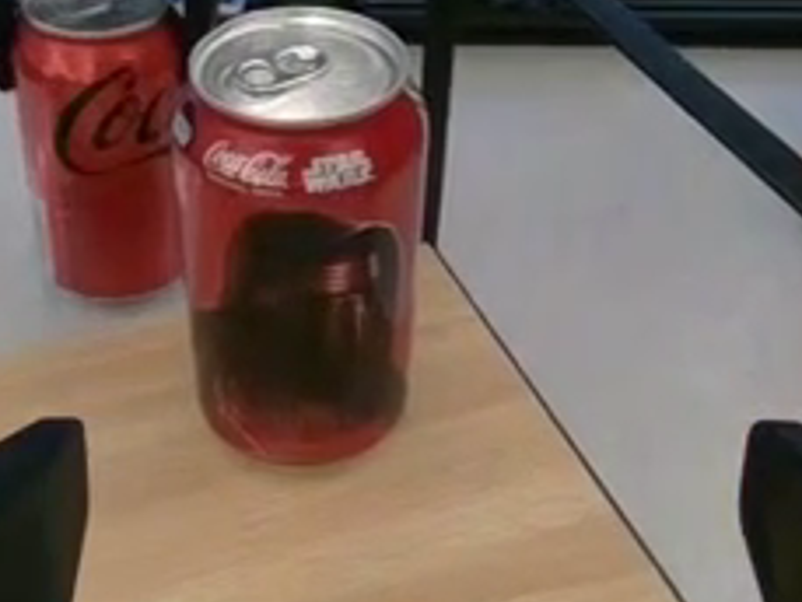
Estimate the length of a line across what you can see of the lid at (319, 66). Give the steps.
Physical span ≈ 5.4 cm
Opposite edges: (190, 66), (408, 66)
Span in the image = 408 - 190 = 218 px
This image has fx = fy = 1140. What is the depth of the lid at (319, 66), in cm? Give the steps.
Depth = focal length * physical span / span in the image = 1140 * 5.4 / 218 = 28.2 cm
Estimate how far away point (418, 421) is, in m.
0.34
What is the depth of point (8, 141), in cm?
55.4
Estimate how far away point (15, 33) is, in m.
0.41
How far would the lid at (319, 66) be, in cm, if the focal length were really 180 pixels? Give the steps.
Depth = focal length * physical span / span in the image = 180 * 5.4 / 218 = 4.5 cm
